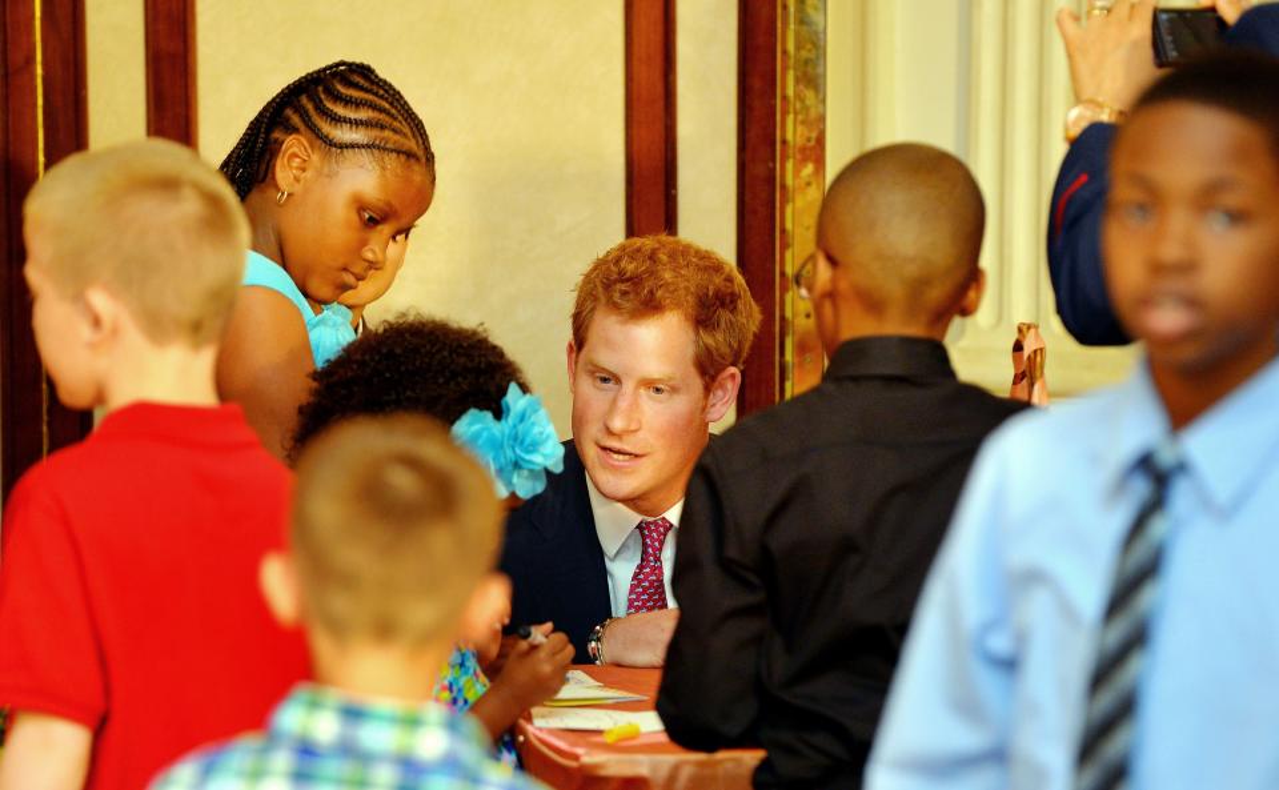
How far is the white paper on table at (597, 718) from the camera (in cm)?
489.5
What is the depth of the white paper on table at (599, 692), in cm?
522.7
